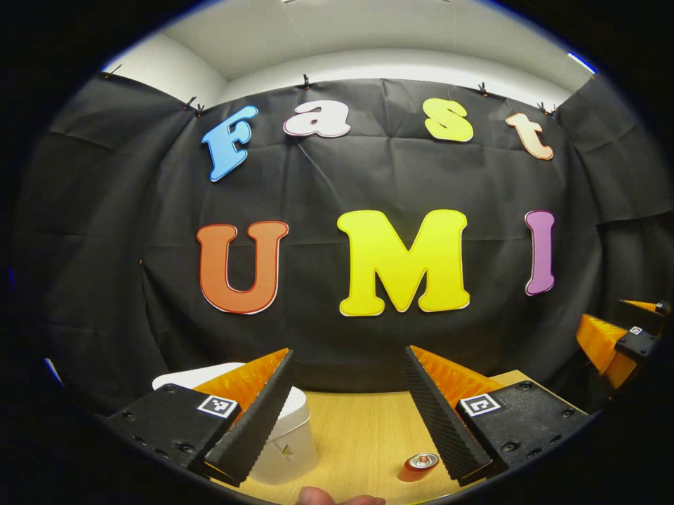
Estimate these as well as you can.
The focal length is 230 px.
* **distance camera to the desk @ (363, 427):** 413 mm
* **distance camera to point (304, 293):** 571 mm
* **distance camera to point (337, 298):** 557 mm
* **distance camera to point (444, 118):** 587 mm
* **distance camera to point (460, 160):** 566 mm
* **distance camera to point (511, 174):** 519 mm
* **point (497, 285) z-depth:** 492 mm
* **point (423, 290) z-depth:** 529 mm
